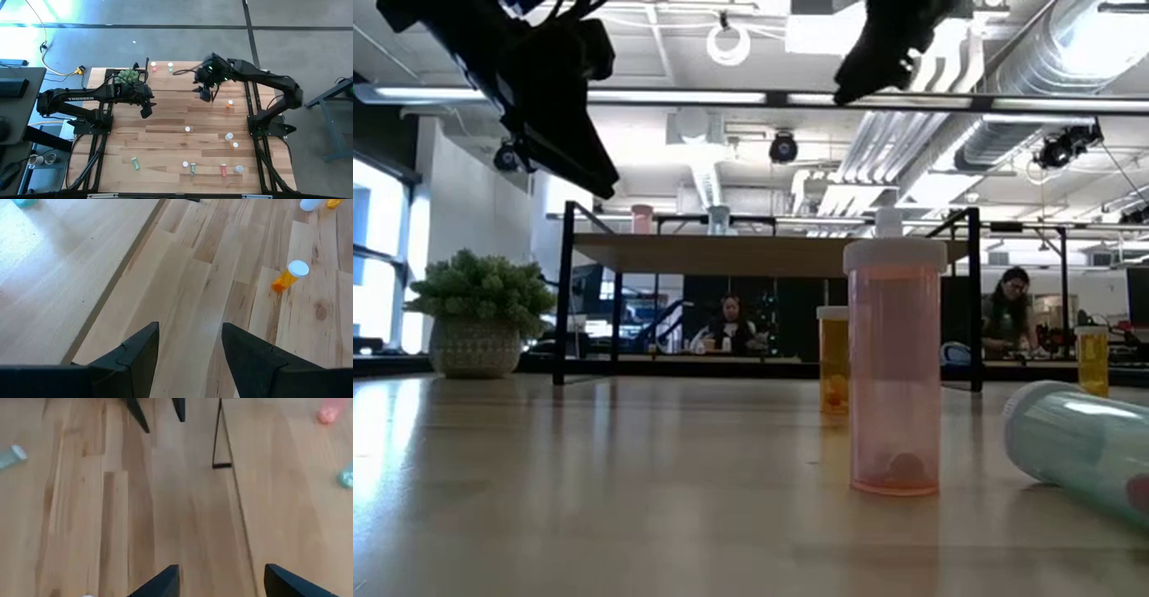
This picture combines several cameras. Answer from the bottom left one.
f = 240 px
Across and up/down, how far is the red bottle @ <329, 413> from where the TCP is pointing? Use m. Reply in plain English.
The move is 0.146 meters to the right and 0.090 meters up.
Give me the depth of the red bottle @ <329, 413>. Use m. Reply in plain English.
0.297 meters from the camera.
